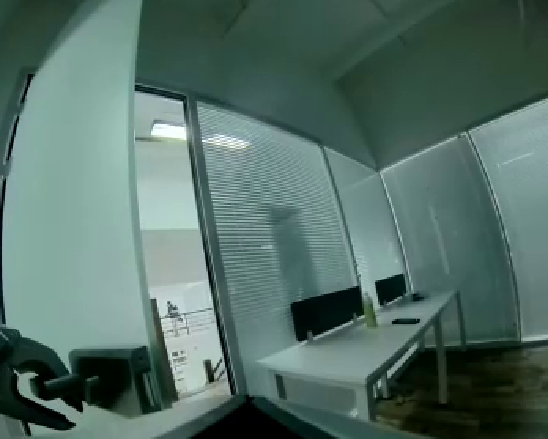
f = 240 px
Would you say the surface at (161, 241) or the surface at (391, 132) is farther from the camera?
The surface at (391, 132).
Tell me how far into the scene the surface at (465, 216) sits, measured from the camera.
About 2.29 m.
Which is at a greater distance from the camera, the surface at (307, 244) or the surface at (262, 249)?
The surface at (307, 244).
